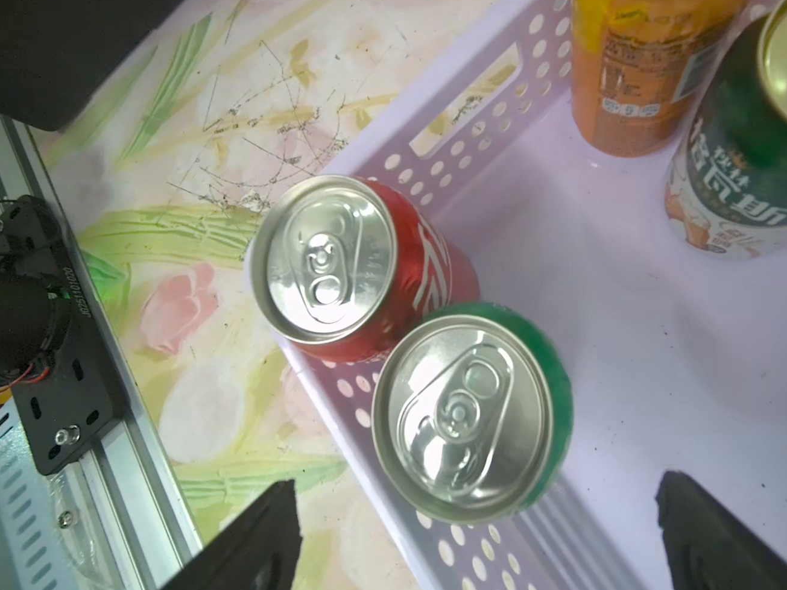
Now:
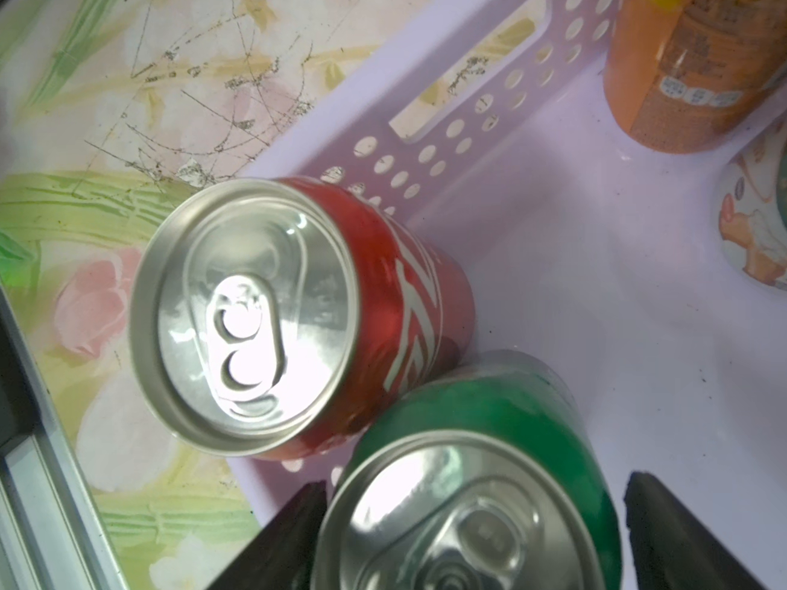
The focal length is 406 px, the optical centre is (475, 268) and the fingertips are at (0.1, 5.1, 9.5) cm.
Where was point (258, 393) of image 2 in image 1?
[333, 307]
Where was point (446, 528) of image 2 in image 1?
[455, 376]
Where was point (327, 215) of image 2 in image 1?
[378, 196]
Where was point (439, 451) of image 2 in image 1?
[449, 331]
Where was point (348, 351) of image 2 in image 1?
[390, 278]
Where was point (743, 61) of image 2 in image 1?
[650, 83]
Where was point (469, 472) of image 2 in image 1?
[468, 342]
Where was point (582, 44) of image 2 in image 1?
[551, 80]
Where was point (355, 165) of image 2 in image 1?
[385, 176]
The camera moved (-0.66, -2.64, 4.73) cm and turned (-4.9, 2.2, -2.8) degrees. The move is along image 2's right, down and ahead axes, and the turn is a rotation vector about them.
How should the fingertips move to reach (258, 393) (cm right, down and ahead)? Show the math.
Match in image 1: (333, 307)
Lens distortion: small
Corrected for the turn = (333, 307) rotated by (4.9, -2.2, 2.8) degrees = (315, 265)
Parallax in y = 265 − 393 = -128 px
Pixels from centre = 265 − 268 = -3 px
Depth = (focal length × move down − pixels from centre × move ahead) ÷ parallax = (406 × (-2.64) − (-3) × 4.73) ÷ (-128) = (-1071.84 − (-14.19)) ÷ (-128) = -1057.65 ÷ (-128) = 8.3 cm
Right of the camera ≈ -4.4 cm
Down from the camera ≈ 2.4 cm
Offset = (right, down, depth) − fingertips = (-4.4, 2.4, 8.3) − (0.1, 5.1, 9.5) = (-4.5, -2.7, -1.2) cm
Between the fingers? no
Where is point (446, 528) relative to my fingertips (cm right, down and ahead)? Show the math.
Match in image 1: (455, 376)
Lens distortion: small
Corrected for the turn = (455, 376) rotated by (4.9, -2.2, 2.8) degrees = (436, 338)
Parallax in y = 338 − 528 = -190 px
Pixels from centre = 338 − 268 = 70 px
Depth = (focal length × move down − pixels from centre × move ahead) ÷ parallax = (406 × (-2.64) − 70 × 4.73) ÷ (-190) = (-1071.84 − 331.1) ÷ (-190) = -1402.94 ÷ (-190) = 7.4 cm
Right of the camera ≈ -0.5 cm
Down from the camera ≈ 4.4 cm
Offset = (right, down, depth) − fingertips = (-0.5, 4.4, 7.4) − (0.1, 5.1, 9.5) = (-0.6, -0.7, -2.1) cm
Between the fingers? maybe
